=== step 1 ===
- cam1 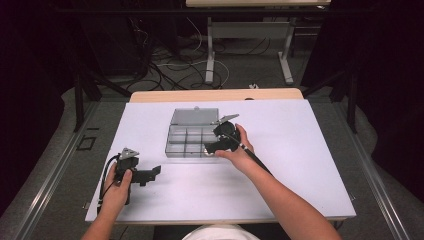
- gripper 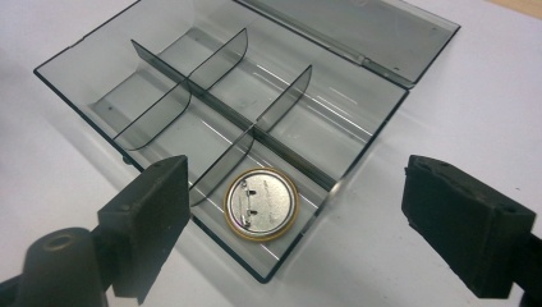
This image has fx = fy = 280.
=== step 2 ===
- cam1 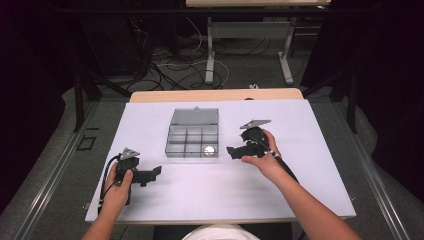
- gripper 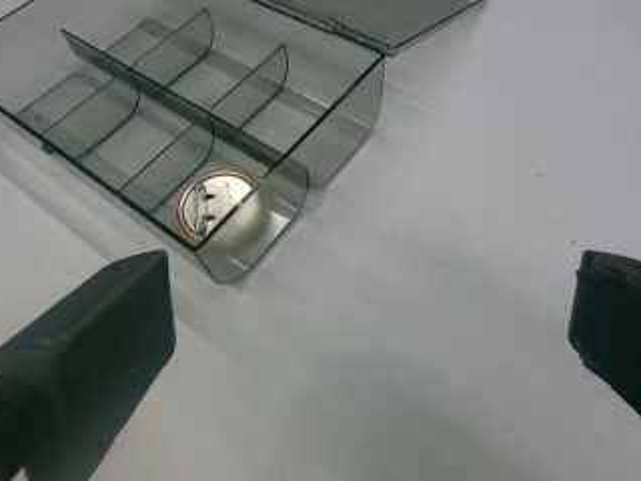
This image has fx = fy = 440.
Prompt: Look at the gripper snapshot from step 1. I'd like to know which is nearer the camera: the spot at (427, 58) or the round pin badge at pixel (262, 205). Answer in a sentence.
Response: Of the round pin badge at pixel (262, 205) and the spot at (427, 58), the one nearer the lens is the round pin badge at pixel (262, 205).

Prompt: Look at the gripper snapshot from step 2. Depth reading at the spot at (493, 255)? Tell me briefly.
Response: The spot at (493, 255) sits 19.0 centimetres from the camera.

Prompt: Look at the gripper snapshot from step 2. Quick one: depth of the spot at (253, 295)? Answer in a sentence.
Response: The camera sees the spot at (253, 295) at a depth of 18.9 centimetres.

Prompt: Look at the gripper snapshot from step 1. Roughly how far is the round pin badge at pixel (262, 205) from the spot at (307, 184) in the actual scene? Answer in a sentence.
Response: The direct distance between the round pin badge at pixel (262, 205) and the spot at (307, 184) works out to 3.0 centimetres.

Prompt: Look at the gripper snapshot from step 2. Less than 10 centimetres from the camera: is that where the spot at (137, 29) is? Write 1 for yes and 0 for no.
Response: 0

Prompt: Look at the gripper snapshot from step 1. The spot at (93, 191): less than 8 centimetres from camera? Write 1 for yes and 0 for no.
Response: 0

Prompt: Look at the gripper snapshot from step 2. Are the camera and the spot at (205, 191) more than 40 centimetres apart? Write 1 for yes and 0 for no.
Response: 0

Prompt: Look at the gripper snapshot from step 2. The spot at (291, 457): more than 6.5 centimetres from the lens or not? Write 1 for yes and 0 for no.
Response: 1

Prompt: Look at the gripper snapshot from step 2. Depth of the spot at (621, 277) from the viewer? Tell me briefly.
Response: The depth of the spot at (621, 277) is 7.7 centimetres.

